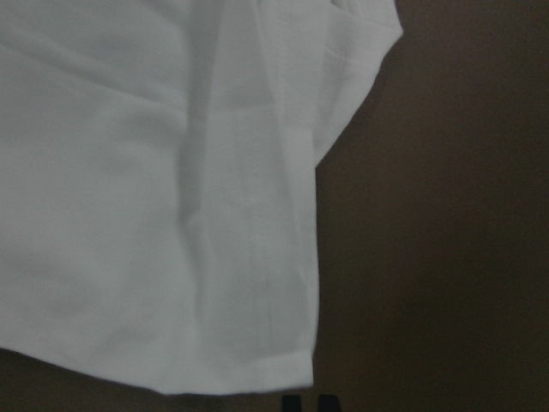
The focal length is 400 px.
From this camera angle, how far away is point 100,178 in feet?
0.59

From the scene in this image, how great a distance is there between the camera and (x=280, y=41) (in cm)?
19.4

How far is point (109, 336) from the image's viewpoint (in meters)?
0.18

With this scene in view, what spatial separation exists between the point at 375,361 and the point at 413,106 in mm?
142

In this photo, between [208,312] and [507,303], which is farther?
[507,303]

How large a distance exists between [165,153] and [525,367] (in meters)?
0.25

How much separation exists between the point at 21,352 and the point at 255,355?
4.14 inches

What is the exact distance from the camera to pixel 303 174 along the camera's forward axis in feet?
0.66

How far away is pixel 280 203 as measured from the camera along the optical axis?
0.649 feet

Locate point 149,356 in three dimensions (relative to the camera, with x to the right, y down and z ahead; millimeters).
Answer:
(-59, 72, 187)

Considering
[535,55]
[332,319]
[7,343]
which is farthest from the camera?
[535,55]

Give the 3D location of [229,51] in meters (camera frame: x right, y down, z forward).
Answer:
(-0.022, -0.072, 0.188)

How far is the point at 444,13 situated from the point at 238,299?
0.19 m

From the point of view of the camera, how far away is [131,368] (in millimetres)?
184

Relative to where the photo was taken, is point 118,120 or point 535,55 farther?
point 535,55

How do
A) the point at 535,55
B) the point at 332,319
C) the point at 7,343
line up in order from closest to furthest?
the point at 7,343 → the point at 332,319 → the point at 535,55

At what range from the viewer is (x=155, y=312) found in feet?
0.62

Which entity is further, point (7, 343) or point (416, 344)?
point (416, 344)

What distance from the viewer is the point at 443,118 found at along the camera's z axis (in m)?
0.22

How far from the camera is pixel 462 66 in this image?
0.729 ft

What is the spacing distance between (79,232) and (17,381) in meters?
0.07

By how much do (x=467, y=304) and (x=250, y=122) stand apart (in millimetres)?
166

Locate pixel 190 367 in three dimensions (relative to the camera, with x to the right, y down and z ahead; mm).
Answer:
(-41, 79, 191)
